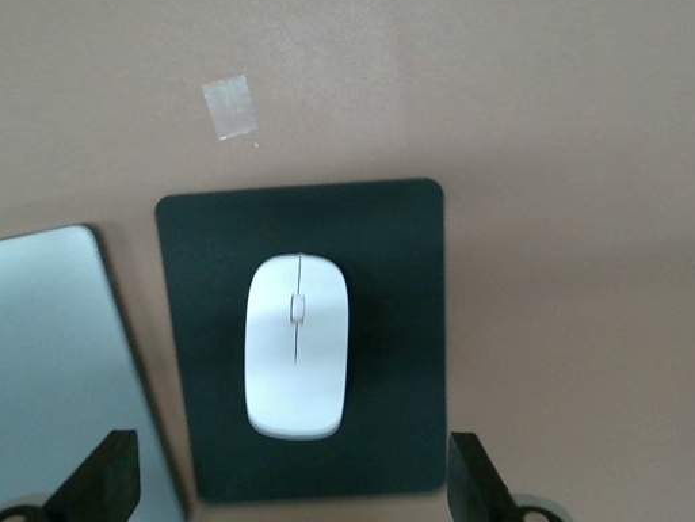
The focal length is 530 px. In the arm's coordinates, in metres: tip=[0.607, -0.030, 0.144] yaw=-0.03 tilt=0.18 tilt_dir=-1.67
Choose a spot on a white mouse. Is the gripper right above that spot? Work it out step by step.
White mouse: pixel (298, 293)
Spot straight below the gripper: (312, 295)
Error right in the picture ≈ -0.007 m
Error up in the picture ≈ 0.002 m
Picture right, in the arm's axes = (cos(yaw), sin(yaw)) = (cos(-0.03), sin(-0.03)) = (1.000, -0.030)
Picture up, in the arm's axes = (-sin(yaw), cos(yaw)) = (0.030, 1.000)
Move = error right × picture right + error up × picture up = -0.007 × (1.000, -0.030) + 0.002 × (0.030, 1.000) = (-0.007, 0.002) m
Goal = tip + move = (0.607, -0.030) + (-0.007, 0.002) = (0.600, -0.028) m
Length of the move = √((-0.007)² + 0.002²) = 0.007 m
Lined up (within 0.02 m)? 0.007 < 0.02, so yes
